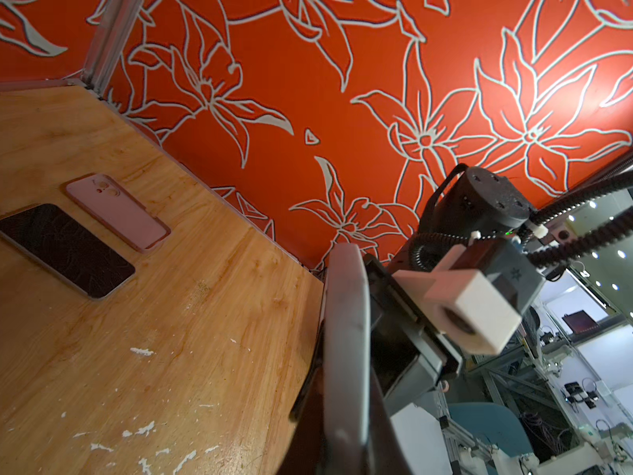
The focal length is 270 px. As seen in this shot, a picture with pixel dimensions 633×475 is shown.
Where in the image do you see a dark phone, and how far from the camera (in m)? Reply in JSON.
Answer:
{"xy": [65, 248], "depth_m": 0.401}

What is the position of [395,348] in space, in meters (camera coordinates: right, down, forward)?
(0.055, 0.071, 0.181)

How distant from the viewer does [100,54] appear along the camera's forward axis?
61.4 centimetres

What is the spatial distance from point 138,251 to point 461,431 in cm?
101.0

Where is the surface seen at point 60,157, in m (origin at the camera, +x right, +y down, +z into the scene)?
(-0.426, -0.126, 0.480)

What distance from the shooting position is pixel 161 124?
0.70 m

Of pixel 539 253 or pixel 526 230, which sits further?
pixel 526 230

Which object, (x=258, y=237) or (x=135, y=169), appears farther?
(x=258, y=237)

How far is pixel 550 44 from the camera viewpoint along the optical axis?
50.0 centimetres

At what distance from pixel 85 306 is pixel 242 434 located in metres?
0.28

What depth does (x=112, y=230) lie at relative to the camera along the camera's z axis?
1.523 feet

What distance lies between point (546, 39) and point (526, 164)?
9.88 inches

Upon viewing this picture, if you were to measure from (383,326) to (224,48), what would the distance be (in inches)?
26.05

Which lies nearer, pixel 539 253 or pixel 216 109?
pixel 539 253

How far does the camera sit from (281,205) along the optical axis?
77.4 cm

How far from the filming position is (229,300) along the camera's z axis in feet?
1.78

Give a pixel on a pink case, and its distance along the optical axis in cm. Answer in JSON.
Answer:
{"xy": [116, 216], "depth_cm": 48.3}

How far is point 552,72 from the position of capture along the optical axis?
523 mm

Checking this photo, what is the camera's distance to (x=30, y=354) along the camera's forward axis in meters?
0.33
